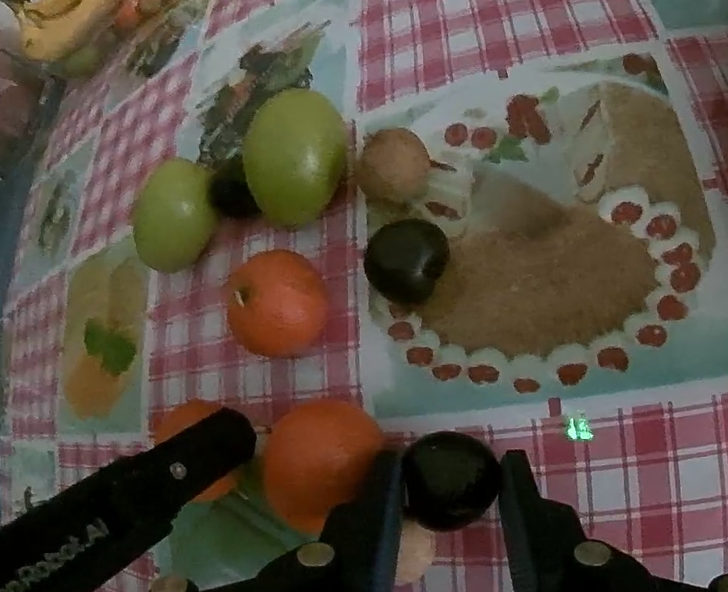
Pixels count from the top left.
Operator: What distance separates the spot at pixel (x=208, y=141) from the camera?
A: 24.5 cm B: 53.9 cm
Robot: A: 24.5 cm
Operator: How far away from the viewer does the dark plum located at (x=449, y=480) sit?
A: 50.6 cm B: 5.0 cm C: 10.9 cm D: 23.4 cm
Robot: C: 10.9 cm
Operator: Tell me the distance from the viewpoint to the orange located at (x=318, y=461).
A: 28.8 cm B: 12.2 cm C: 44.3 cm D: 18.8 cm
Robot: B: 12.2 cm
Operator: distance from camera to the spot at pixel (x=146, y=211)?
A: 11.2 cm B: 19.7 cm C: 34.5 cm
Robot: B: 19.7 cm
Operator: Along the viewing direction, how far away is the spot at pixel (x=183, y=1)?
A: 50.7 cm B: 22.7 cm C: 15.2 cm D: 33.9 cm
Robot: D: 33.9 cm
